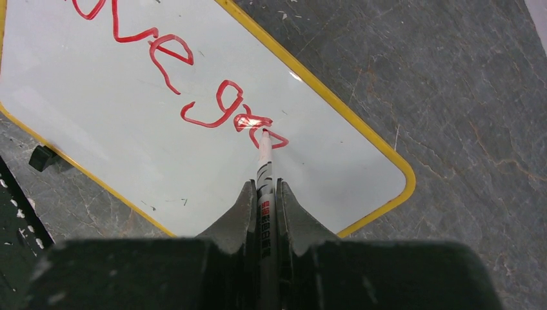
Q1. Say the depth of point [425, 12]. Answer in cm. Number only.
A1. 38.2

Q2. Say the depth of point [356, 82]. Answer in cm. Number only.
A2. 35.5

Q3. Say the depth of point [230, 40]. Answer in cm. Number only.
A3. 16.3

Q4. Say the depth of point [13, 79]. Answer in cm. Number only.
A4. 22.5

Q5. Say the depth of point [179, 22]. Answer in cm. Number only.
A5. 16.6

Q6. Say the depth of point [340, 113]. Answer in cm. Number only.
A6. 16.7

